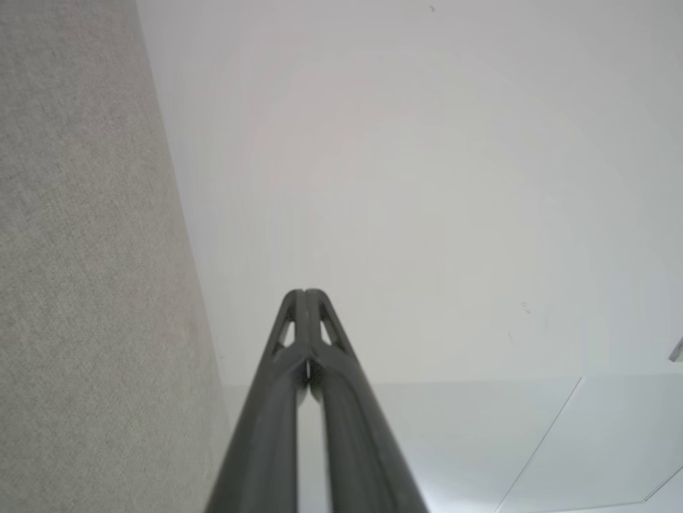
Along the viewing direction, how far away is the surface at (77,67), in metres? The depth is 0.198 m.
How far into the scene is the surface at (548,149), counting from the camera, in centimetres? Its depth is about 53.5 cm.
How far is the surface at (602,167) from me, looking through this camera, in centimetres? About 55.6 cm.
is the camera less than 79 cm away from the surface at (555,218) Yes
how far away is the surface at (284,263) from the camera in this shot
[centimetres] Roughly 64.8 cm from the viewpoint.
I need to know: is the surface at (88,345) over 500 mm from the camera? No
